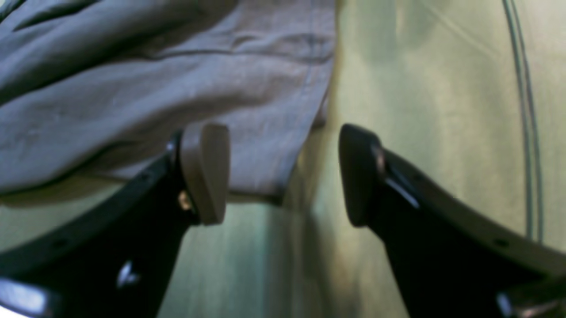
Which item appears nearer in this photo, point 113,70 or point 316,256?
point 316,256

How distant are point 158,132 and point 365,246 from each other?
0.144 metres

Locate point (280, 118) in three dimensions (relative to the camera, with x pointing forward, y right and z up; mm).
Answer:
(165, -3, 28)

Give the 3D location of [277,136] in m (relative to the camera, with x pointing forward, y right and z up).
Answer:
(0.162, -0.005, 0.015)

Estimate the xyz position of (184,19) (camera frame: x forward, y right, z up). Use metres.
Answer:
(0.189, -0.078, 0.109)

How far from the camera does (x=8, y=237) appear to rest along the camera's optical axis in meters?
0.169

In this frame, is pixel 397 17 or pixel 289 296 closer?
pixel 289 296

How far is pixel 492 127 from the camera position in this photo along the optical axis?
0.141 meters

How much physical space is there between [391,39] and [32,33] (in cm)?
28.6

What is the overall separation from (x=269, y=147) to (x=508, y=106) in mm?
146

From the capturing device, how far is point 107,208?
64mm

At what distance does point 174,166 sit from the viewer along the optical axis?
0.080 meters

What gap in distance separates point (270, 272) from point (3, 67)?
0.871 feet

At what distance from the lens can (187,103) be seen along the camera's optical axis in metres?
0.165

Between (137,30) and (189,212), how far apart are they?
6.79 inches

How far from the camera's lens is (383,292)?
0.130 m

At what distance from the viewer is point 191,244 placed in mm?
154

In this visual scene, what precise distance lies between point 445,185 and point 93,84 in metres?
0.243

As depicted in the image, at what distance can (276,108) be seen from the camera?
16.7cm

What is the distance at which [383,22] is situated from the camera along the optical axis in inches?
6.72

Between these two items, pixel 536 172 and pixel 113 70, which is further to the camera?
pixel 113 70
